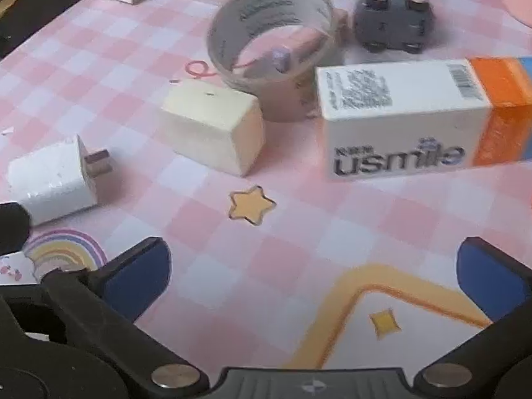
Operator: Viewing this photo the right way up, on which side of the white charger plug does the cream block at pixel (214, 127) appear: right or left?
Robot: right
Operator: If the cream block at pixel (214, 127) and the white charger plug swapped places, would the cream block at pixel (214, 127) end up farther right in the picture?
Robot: no
